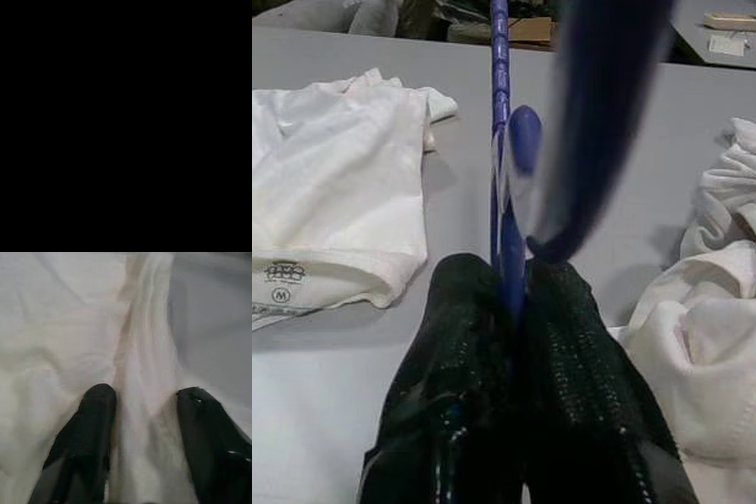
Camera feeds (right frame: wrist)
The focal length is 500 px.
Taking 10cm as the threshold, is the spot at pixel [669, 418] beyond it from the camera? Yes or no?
Yes
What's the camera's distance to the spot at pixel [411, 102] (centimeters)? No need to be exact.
Roughly 38cm from the viewpoint.
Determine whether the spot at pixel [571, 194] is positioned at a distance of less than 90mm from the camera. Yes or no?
Yes
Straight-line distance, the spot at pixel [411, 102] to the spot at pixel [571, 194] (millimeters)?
340mm
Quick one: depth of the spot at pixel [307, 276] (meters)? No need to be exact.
Somewhere near 0.27m.
